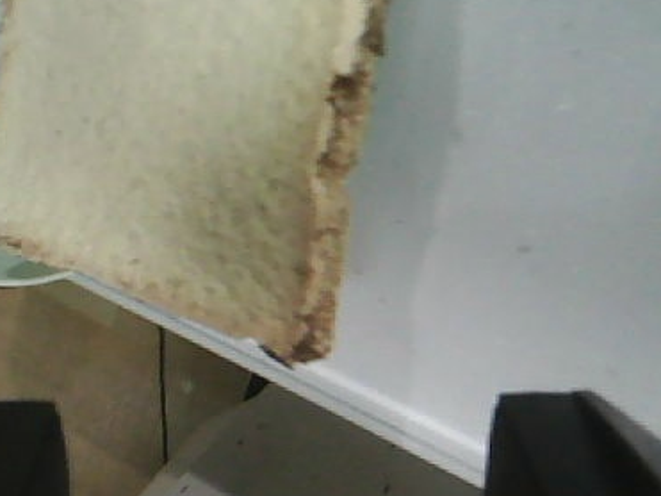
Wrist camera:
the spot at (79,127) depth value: 20.8 cm
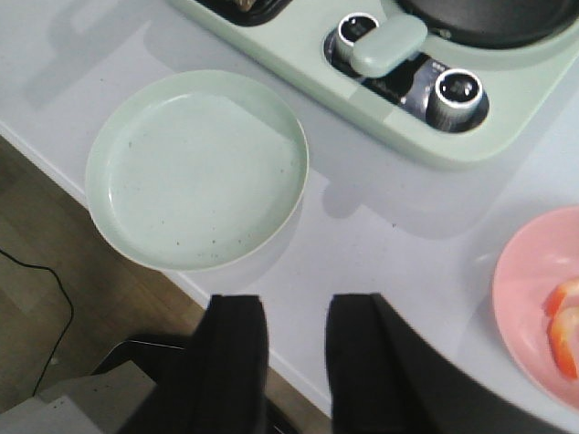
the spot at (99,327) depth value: 116.1 cm
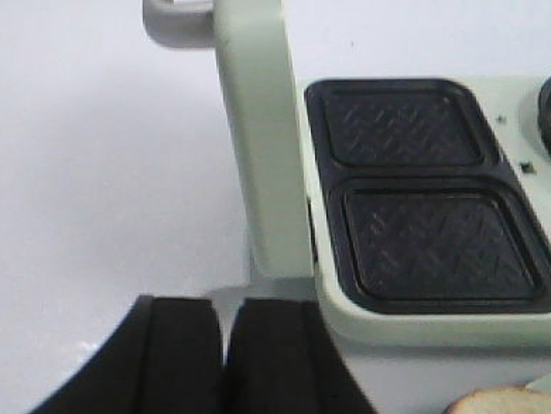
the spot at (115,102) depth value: 64.2 cm
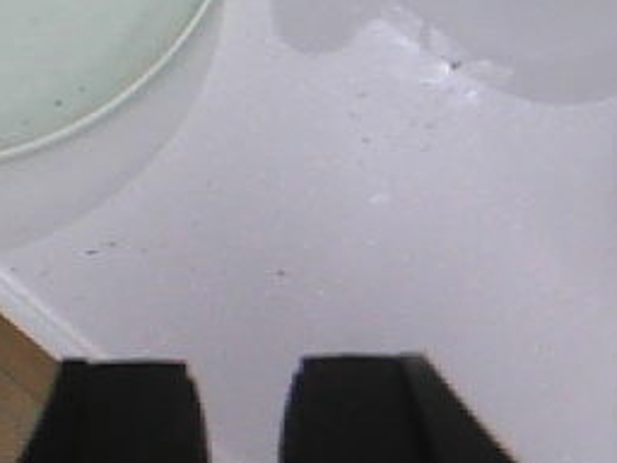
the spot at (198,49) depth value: 37.1 cm
